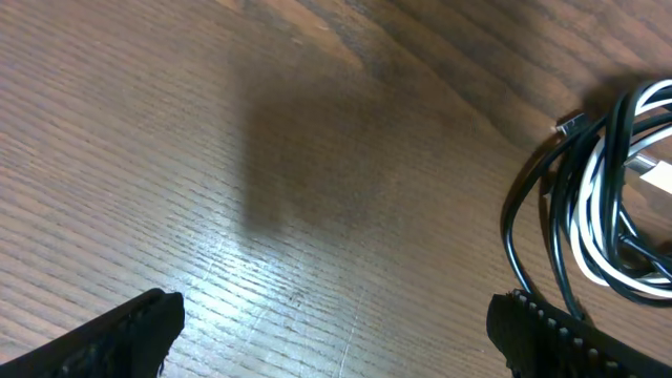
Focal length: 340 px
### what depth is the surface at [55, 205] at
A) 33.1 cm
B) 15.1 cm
B

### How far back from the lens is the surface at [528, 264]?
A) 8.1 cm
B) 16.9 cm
B

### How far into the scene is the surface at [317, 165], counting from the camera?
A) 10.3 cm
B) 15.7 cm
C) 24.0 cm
B

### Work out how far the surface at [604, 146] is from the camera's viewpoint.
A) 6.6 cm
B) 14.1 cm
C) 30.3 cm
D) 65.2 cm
B

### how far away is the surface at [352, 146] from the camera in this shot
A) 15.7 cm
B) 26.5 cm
A

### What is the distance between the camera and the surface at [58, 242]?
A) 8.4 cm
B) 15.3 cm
B

